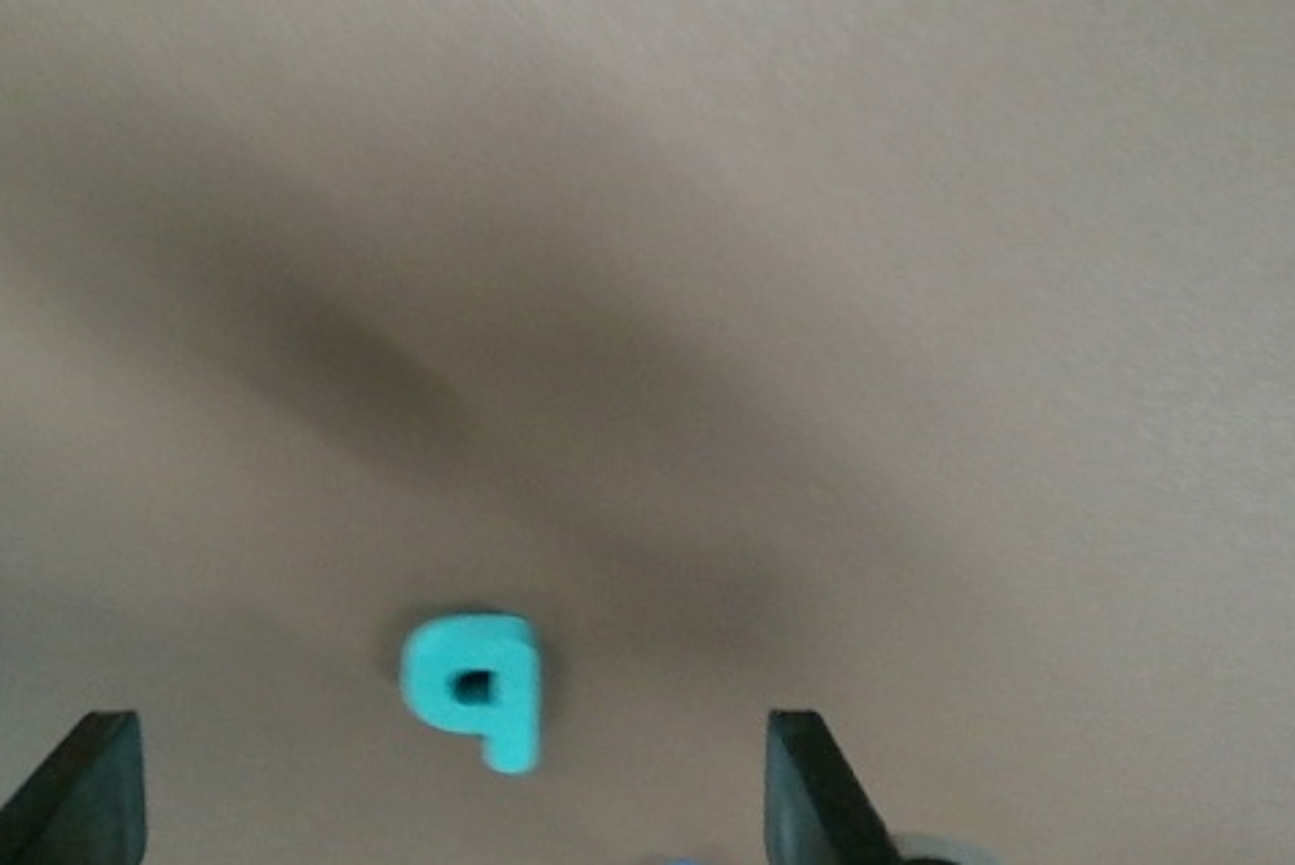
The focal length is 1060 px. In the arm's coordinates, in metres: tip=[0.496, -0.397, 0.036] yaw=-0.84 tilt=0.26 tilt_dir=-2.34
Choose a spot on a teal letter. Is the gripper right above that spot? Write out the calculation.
Teal letter: at (473, 688)
Going straight down, the gripper lands at: (466, 565)
Gap right in the image: about 0.000 m
Gap up in the image: about -0.028 m
Image right, in the arm's axes = (cos(yaw), sin(yaw)) = (cos(-0.84), sin(-0.84)) = (0.667, -0.745)
Image up, in the arm's axes = (-sin(yaw), cos(yaw)) = (0.745, 0.667)
Move = gap right * image right + gap up * image up = 0.000 * (0.667, -0.745) + (-0.028) * (0.745, 0.667) = (-0.021, -0.019) m
Goal = tip + move = (0.496, -0.397) + (-0.021, -0.019) = (0.475, -0.416) m
Length of the move = sqrt((-0.021)^2 + (-0.019)^2) = 0.028 m
Lined up (within 0.02 m)? 0.028 >= 0.02, so no
